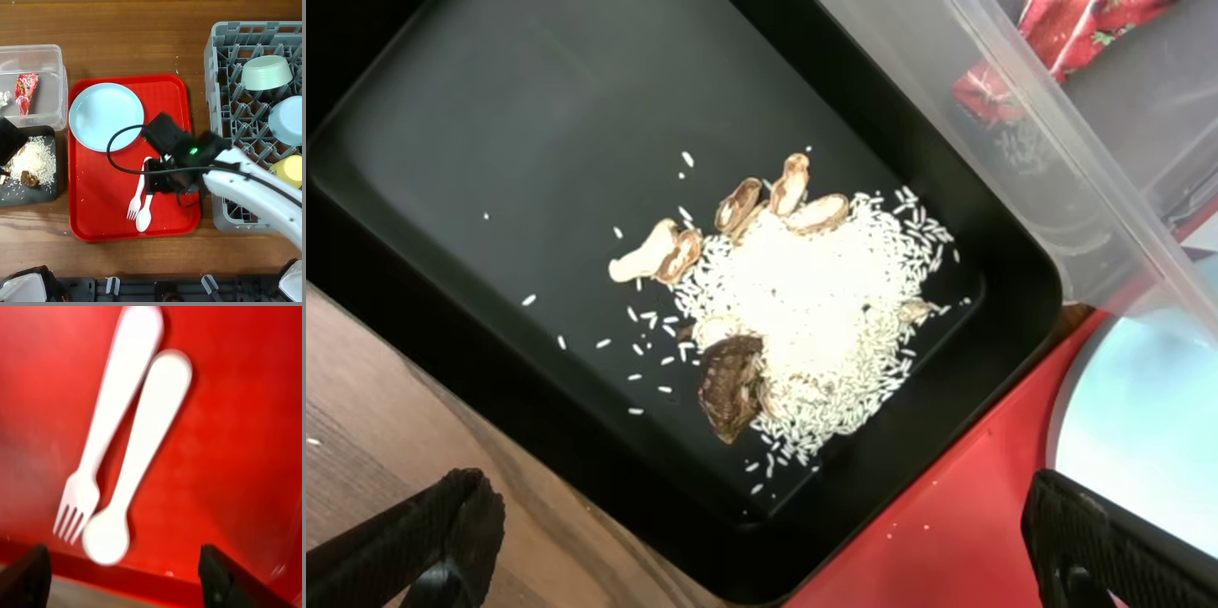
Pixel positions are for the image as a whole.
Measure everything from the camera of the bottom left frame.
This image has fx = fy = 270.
1. would 11 cm of forward travel leave the gripper short of the fork at pixel (106, 433)
No.
2. Does the direction the gripper faces take it within 3 cm of the fork at pixel (106, 433)?
Yes.
